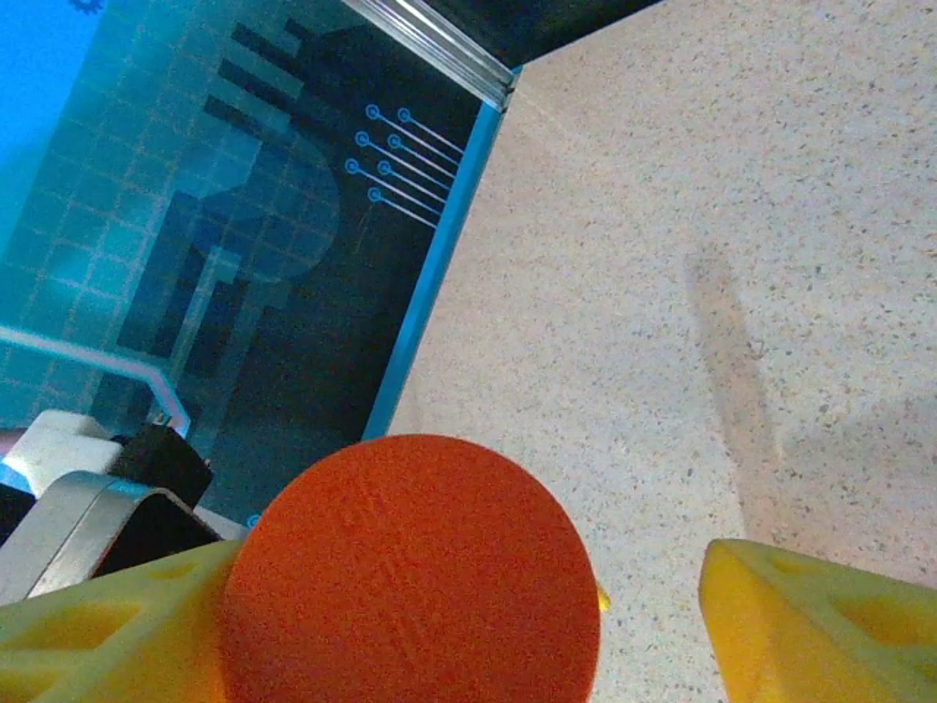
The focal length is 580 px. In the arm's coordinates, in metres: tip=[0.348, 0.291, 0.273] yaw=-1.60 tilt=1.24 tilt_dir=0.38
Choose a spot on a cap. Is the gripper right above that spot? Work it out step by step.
Cap: at (410, 579)
Where the gripper would land: (479, 570)
Offset right in the image ≈ 0.005 m (as if seen from straight overhead; perspective puts the point's pixel left of the landing spot)
Offset up in the image ≈ -0.004 m
Image right, in the arm's axes = (cos(yaw), sin(yaw)) = (cos(-1.60), sin(-1.60)) = (-0.029, -1.000)
Image up, in the arm's axes = (-sin(yaw), cos(yaw)) = (1.000, -0.029)
Move = offset right × image right + offset up × image up = 0.005 × (-0.029, -1.000) + (-0.004) × (1.000, -0.029) = (-0.004, -0.005) m
Goal = tip + move = (0.348, 0.291) + (-0.004, -0.005) = (0.344, 0.286) m
Length of the move = √((-0.004)² + (-0.005)²) = 0.006 m
Lined up (within 0.02 m)? 0.006 < 0.02, so yes
